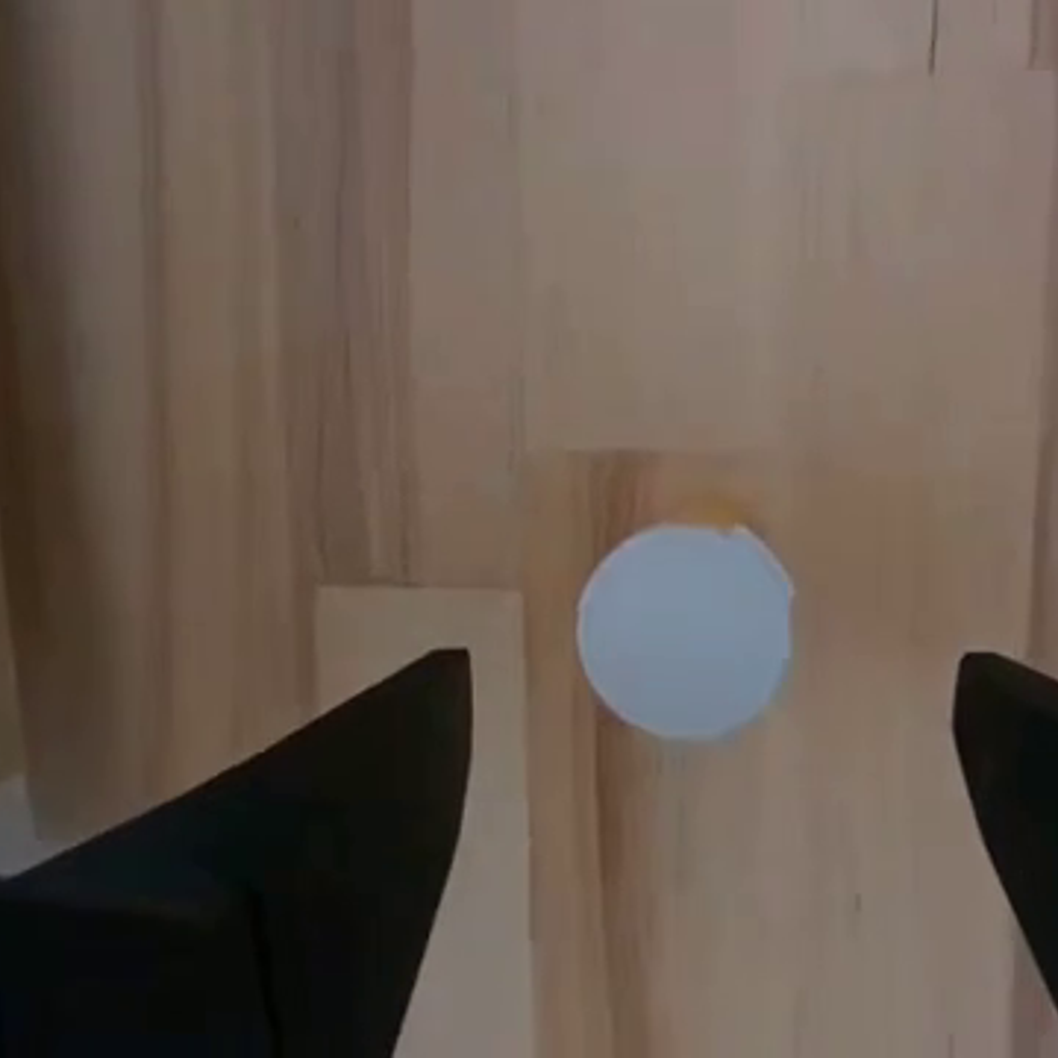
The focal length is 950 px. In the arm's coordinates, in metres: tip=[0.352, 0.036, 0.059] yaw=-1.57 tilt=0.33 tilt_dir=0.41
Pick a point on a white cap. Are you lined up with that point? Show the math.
White cap: pixel (686, 624)
Where the gripper would land: (739, 686)
Offset right in the picture ~ -0.006 m
Offset up in the picture ~ 0.008 m
Picture right, in the arm's axes = (cos(yaw), sin(yaw)) = (cos(-1.57), sin(-1.57)) = (0.001, -1.000)
Picture up, in the arm's axes = (-sin(yaw), cos(yaw)) = (1.000, 0.001)
Move = offset right * picture right + offset up * picture up = -0.006 * (0.001, -1.000) + 0.008 * (1.000, 0.001) = (0.008, 0.006) m
Goal = tip + move = (0.352, 0.036) + (0.008, 0.006) = (0.360, 0.042) m
Distance to move = sqrt(0.008**2 + 0.006**2) = 0.010 m
Lined up (within 0.02 m)? 0.010 < 0.02, so yes
